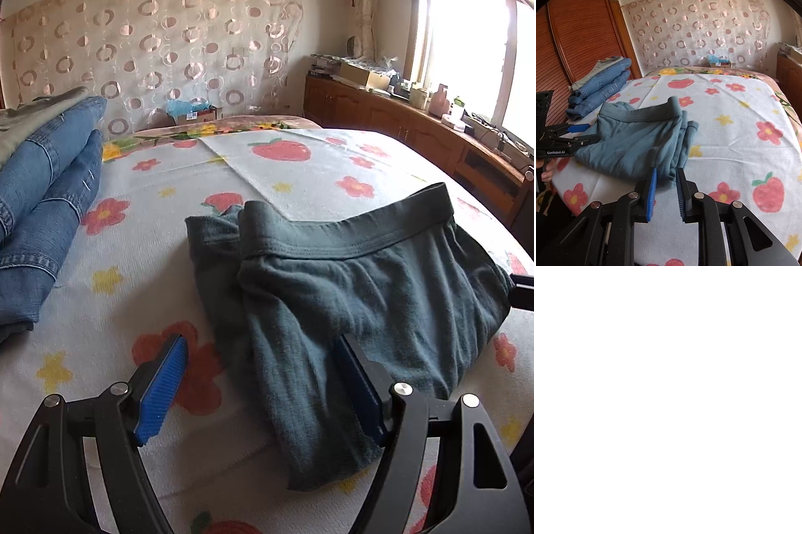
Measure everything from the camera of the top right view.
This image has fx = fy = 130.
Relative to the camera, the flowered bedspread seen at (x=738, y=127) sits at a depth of twenty-two centimetres.
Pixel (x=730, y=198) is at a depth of thirteen centimetres.
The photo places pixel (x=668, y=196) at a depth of fifteen centimetres.
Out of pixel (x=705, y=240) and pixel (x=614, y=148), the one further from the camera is pixel (x=614, y=148).
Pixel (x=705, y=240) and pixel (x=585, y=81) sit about forty-four centimetres from each other.
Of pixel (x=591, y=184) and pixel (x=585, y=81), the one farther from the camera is pixel (x=585, y=81).
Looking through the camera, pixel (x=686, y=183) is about nine centimetres away.
